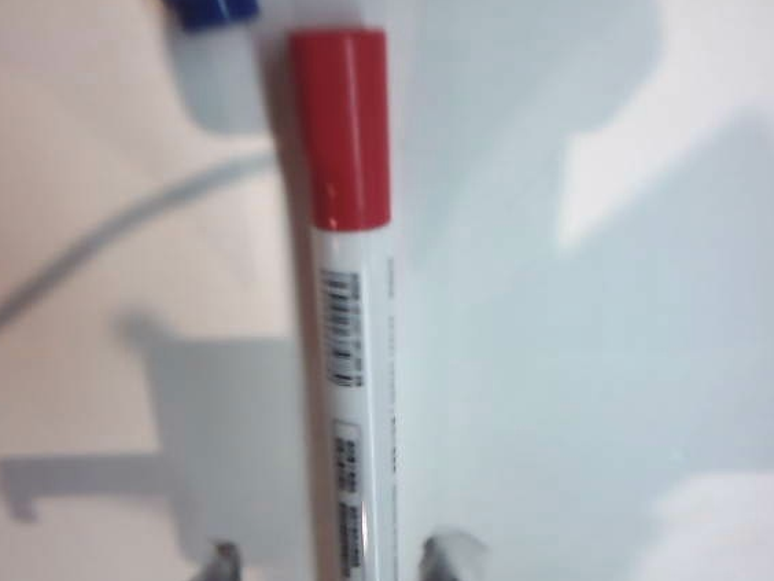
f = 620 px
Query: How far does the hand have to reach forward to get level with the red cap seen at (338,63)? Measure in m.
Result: Roughly 0.037 m.
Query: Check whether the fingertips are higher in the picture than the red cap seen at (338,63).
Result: No.
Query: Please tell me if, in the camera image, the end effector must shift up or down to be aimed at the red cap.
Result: Up.
